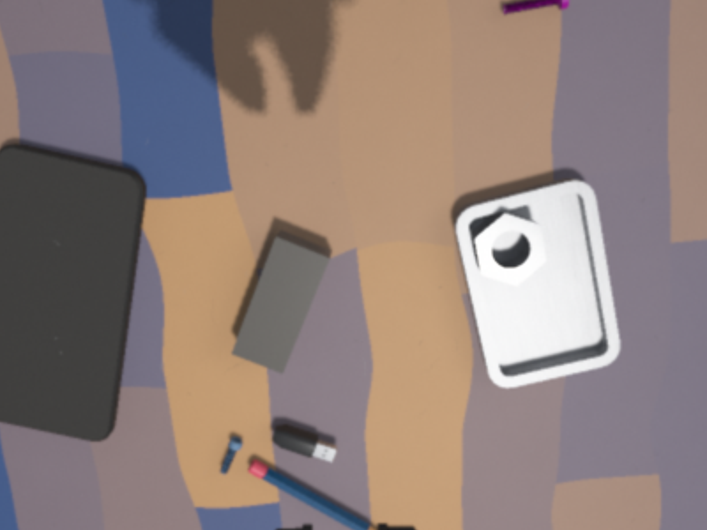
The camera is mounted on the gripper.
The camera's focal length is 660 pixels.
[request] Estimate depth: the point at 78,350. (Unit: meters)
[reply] 0.360 meters
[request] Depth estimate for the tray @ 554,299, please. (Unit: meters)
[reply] 0.350 meters
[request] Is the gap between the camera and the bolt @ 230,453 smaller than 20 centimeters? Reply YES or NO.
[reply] NO
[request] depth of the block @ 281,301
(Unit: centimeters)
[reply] 33.9 centimeters
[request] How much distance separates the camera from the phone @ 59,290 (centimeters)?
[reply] 35.1 centimeters
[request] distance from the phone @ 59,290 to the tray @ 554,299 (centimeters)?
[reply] 26.5 centimeters
